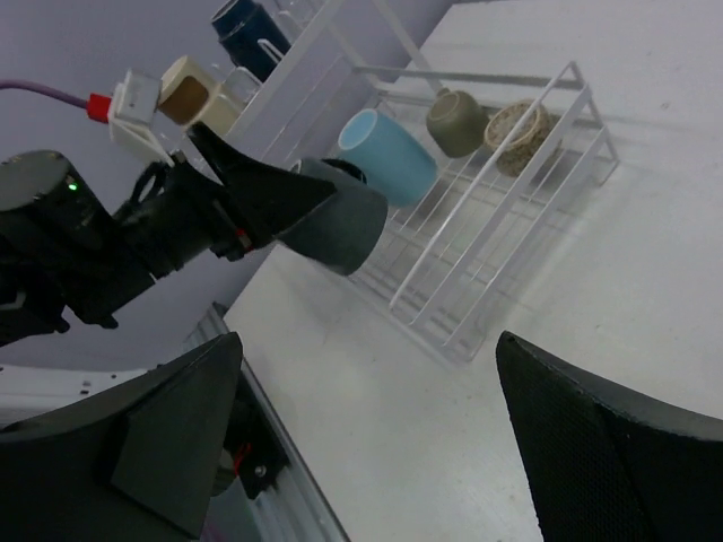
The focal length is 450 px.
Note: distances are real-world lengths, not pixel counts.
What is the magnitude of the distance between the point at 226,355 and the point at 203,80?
0.44 metres

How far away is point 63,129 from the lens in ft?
1.98

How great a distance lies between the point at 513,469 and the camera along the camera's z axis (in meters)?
0.38

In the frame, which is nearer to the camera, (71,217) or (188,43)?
(71,217)

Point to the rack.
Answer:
(497, 237)

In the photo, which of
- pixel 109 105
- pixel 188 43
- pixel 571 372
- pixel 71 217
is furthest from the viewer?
pixel 188 43

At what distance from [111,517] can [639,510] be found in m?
0.09

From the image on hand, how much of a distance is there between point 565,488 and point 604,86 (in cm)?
52.6

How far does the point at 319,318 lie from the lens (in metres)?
0.63

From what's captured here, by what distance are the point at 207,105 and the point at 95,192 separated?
0.955 ft

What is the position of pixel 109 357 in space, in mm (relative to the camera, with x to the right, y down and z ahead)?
(-457, 139, 770)

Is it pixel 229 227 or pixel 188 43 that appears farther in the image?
pixel 188 43

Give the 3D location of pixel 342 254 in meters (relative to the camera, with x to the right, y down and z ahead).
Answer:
(-0.025, -0.021, 0.402)

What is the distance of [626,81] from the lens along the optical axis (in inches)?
18.97

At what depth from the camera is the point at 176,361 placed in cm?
11.5

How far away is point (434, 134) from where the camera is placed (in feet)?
1.68

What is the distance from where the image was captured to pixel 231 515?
559mm

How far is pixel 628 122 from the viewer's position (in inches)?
18.03
